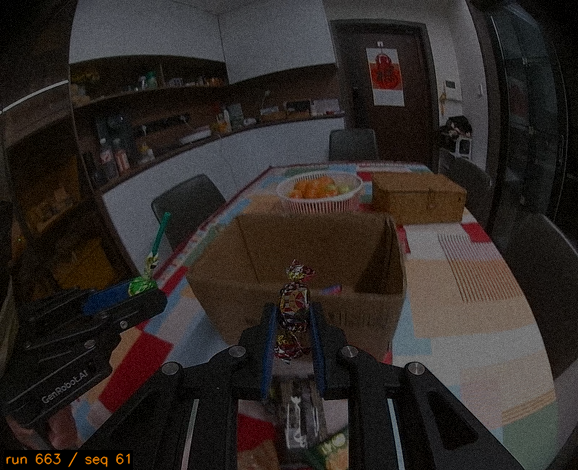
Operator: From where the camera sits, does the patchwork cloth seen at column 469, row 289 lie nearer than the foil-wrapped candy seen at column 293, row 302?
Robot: No.
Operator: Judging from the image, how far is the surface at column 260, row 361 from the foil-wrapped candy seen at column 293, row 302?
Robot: 4.5cm.
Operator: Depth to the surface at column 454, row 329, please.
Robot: 26.2cm.
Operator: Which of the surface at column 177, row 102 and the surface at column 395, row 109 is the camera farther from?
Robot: The surface at column 395, row 109.
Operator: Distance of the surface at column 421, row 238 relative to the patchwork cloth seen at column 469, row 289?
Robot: 18.3cm.
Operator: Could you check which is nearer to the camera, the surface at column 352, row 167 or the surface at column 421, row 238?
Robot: The surface at column 421, row 238.
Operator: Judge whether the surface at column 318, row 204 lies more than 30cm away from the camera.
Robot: Yes.
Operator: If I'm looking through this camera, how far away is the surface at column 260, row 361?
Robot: 7.1cm.
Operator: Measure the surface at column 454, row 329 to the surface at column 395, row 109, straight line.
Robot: 236.4cm.
